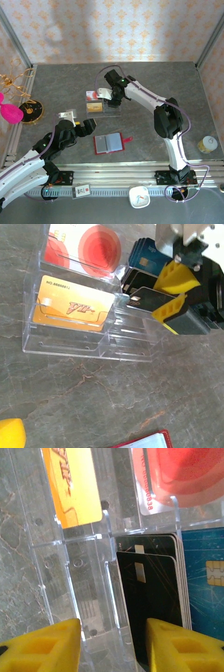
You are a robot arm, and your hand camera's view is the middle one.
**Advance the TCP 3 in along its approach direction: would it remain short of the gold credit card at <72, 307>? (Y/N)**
Y

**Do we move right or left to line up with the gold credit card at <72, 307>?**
Hmm, left.

